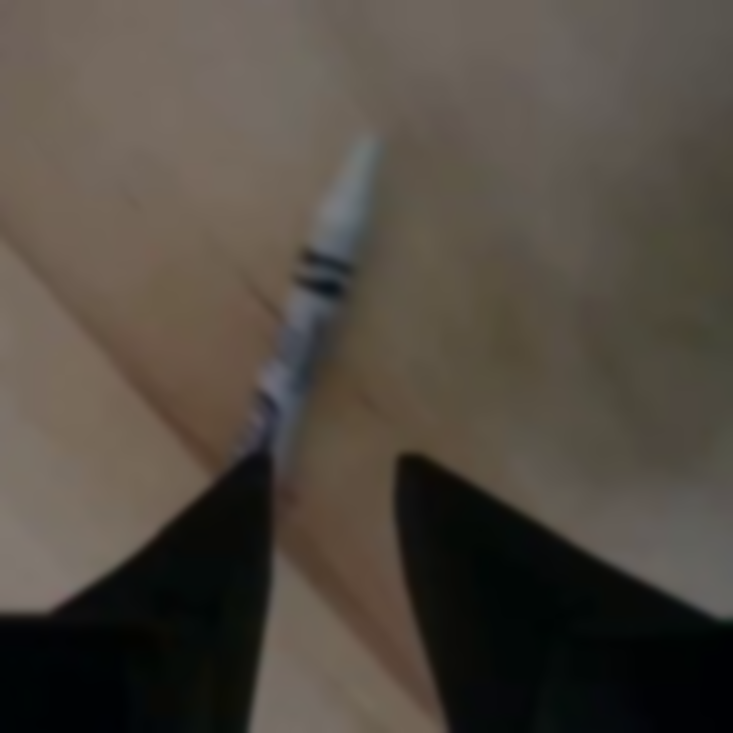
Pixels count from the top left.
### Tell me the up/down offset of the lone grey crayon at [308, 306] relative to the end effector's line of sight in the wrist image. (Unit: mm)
up: 27

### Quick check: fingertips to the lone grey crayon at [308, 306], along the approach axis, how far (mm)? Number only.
17

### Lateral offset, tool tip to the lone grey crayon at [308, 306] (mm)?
left: 5

